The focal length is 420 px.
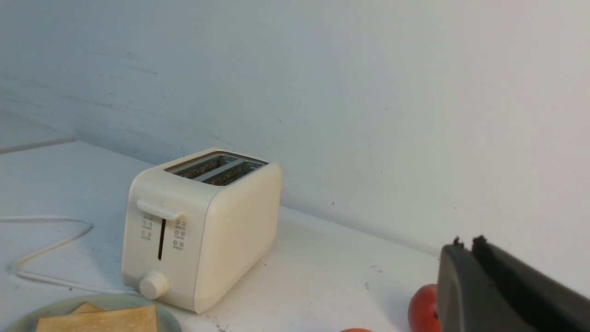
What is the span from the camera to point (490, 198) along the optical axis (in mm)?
778

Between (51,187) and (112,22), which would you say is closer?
(51,187)

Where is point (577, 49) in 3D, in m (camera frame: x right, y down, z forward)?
(0.440, -0.200, 0.673)

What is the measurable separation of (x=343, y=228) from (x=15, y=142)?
86.2 cm

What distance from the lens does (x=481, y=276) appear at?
0.092 metres

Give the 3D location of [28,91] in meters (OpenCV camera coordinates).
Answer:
(-0.792, -0.236, 1.208)

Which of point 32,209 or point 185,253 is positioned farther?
point 32,209

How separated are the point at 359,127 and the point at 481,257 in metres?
0.754

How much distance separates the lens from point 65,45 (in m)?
1.105

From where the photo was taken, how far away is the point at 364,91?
32.36 inches

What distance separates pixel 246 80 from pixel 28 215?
1.587 ft

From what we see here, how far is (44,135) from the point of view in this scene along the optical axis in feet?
3.803

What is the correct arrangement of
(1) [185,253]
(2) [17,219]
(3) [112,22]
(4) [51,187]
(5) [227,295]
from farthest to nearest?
1. (3) [112,22]
2. (4) [51,187]
3. (2) [17,219]
4. (5) [227,295]
5. (1) [185,253]

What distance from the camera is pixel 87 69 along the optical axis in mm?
1094

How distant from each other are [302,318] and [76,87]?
92.7 centimetres

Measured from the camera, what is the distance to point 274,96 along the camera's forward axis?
0.898m

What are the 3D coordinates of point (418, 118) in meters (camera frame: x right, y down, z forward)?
(0.217, -0.104, 0.795)

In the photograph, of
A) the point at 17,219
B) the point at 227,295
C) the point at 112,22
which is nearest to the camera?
the point at 227,295

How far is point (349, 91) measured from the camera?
0.833 metres

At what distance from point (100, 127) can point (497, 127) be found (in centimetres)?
97.1

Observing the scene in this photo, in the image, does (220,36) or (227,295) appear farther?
(220,36)

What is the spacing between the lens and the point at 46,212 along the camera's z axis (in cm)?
74.4

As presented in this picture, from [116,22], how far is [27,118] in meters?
0.470
